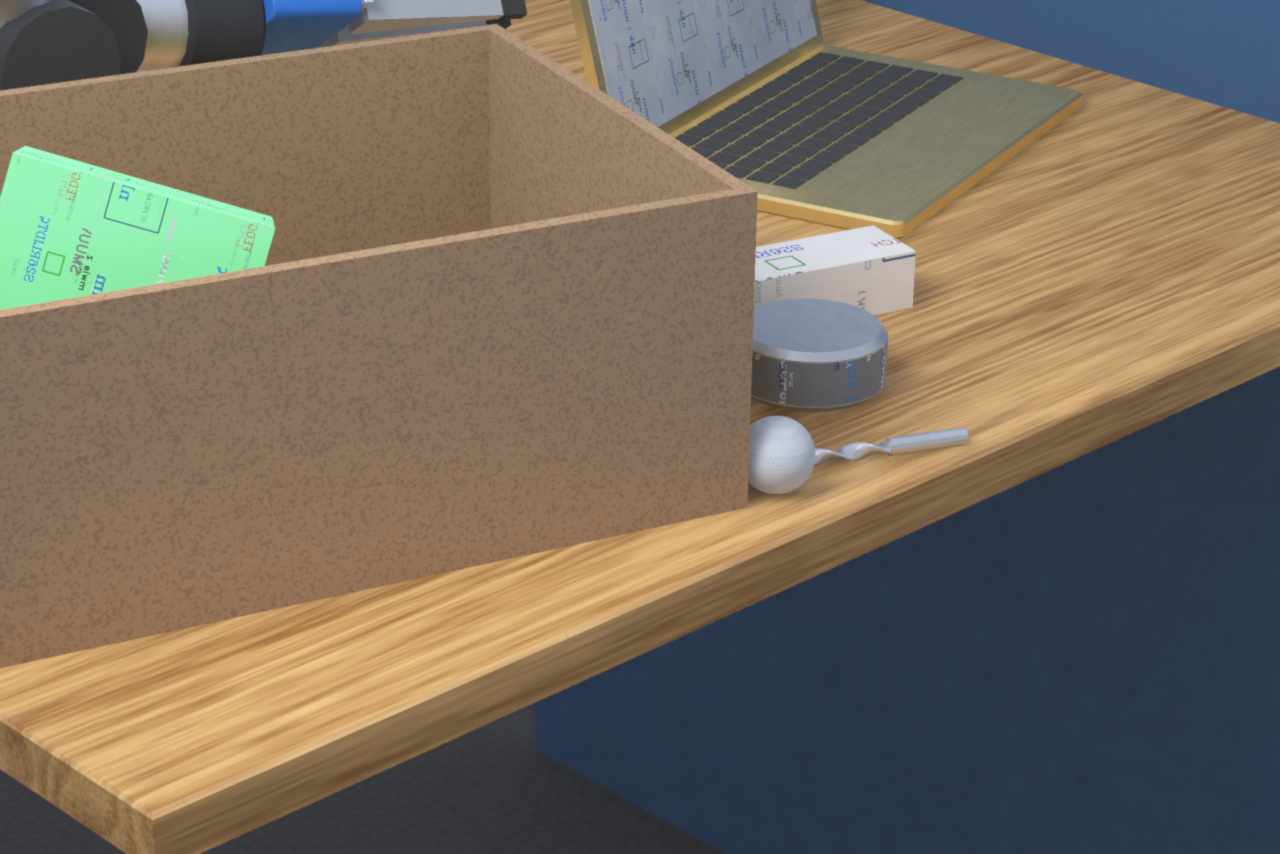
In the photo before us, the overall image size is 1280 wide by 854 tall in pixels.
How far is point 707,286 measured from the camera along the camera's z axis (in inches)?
59.79

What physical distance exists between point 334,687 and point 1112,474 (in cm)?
106.3

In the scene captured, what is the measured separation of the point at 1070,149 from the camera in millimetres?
2089

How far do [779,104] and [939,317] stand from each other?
0.354 metres

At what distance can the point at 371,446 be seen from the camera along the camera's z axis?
1.465 meters

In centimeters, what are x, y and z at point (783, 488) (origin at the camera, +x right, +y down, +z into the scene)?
(7.3, 3.1, 158.3)

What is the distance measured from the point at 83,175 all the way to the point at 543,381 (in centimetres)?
23.7

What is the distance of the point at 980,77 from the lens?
86.15 inches

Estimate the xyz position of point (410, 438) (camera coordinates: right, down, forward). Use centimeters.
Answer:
(-10.8, 0.5, 147.3)

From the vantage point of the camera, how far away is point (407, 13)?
1914mm

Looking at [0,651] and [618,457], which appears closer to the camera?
[0,651]

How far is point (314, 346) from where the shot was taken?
4.693 feet

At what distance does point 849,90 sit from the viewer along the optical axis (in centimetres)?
215.7

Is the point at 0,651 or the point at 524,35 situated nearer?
the point at 0,651

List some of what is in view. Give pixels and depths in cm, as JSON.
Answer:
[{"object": "ball", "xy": [779, 455], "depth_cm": 157.3}, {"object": "can", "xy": [816, 355], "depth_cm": 167.6}]

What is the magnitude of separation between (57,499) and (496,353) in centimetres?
21.9

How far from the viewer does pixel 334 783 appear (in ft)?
4.515

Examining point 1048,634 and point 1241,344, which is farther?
point 1048,634
